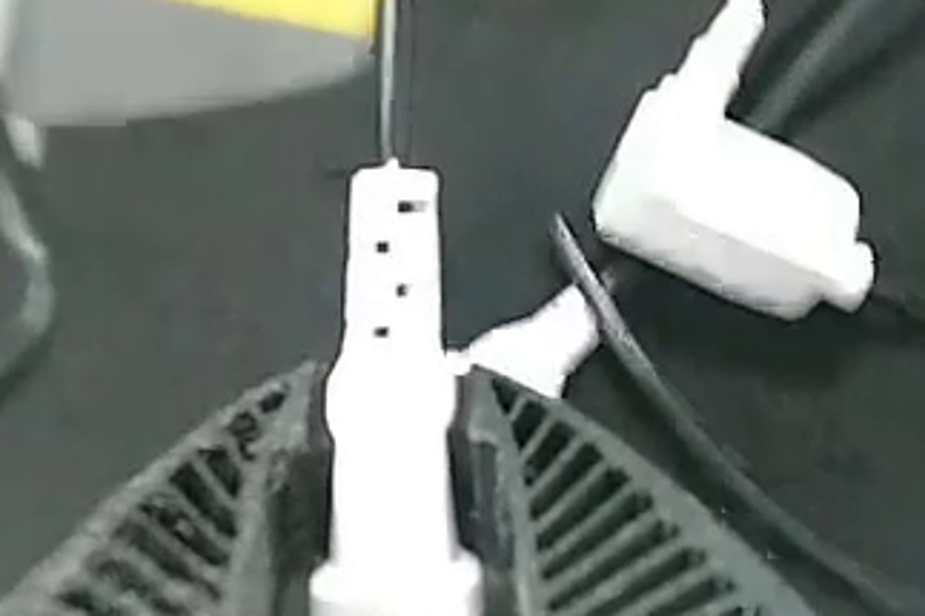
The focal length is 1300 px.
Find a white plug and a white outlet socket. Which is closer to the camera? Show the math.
White plug: at (385, 499), depth ≈ 12.4 cm
White outlet socket: at (737, 199), depth ≈ 26.2 cm
Comparison: 12.4 < 26.2
Closer: white plug
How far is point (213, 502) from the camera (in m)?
0.11
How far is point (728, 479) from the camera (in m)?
0.26
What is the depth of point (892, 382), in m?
0.27
